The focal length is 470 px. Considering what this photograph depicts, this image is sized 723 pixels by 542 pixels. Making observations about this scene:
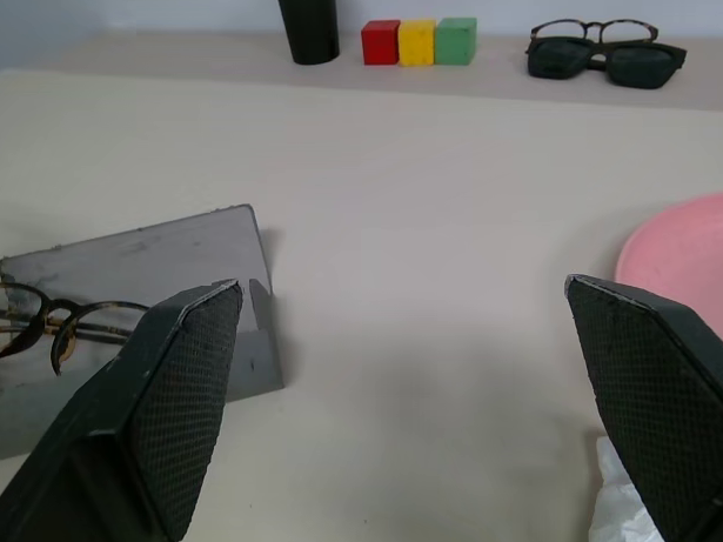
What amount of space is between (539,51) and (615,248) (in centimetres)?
32.2

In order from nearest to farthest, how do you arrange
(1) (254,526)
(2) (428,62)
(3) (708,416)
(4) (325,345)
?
(3) (708,416), (1) (254,526), (4) (325,345), (2) (428,62)

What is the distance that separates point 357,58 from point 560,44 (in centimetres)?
24.8

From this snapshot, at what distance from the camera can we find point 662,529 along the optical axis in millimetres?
70

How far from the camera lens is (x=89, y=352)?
0.788ft

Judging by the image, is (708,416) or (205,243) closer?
(708,416)

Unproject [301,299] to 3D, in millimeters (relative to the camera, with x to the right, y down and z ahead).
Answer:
(-35, 16, 267)

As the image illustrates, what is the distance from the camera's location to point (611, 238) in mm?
275

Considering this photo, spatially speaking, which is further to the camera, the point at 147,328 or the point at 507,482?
the point at 507,482

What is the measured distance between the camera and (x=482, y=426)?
19.8 centimetres

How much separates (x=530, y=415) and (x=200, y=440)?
0.531 feet

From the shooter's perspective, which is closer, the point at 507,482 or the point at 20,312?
the point at 507,482

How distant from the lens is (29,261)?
288 mm

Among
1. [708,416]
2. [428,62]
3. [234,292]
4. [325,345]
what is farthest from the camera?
[428,62]

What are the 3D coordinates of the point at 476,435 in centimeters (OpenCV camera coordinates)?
(4.8, 6.9, 19.5)

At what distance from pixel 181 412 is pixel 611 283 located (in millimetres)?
82

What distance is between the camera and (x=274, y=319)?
0.258m

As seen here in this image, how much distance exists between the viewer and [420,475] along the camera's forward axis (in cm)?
18.6

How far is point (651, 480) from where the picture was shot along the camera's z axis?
0.073 m

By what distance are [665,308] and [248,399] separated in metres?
0.188

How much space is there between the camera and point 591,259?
0.264 meters

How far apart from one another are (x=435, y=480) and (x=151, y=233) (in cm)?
22.4

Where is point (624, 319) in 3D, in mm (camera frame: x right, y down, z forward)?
(46, 8, 80)
